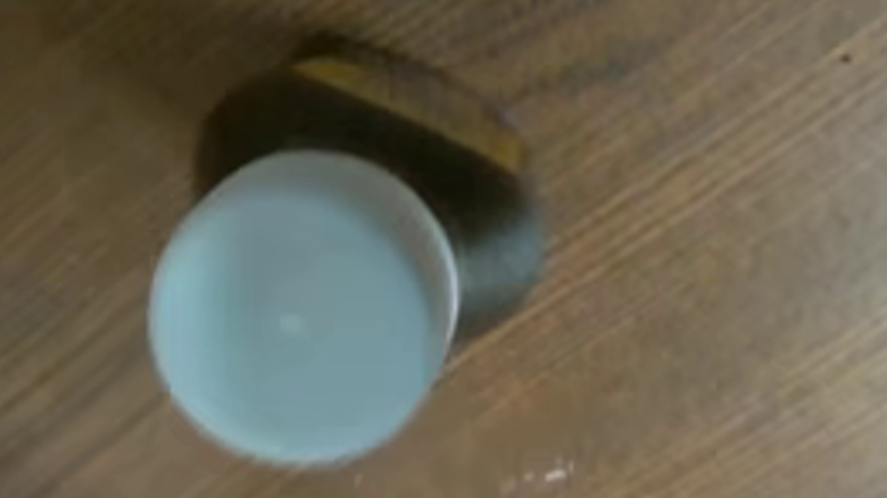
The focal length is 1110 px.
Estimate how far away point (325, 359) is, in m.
0.106
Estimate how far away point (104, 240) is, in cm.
22.1
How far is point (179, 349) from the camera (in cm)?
10.8
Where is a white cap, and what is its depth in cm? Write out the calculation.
Location: (305, 291)
Opposite edges: (215, 440), (391, 176)
Size in the image = √((391 - 215)² + (440 - 176)²) = 317 px
True size ≈ 3.2 cm
Distance from the camera = focal length · true size / size in the image = 1110 · 3.2 / 317 = 11.2 cm
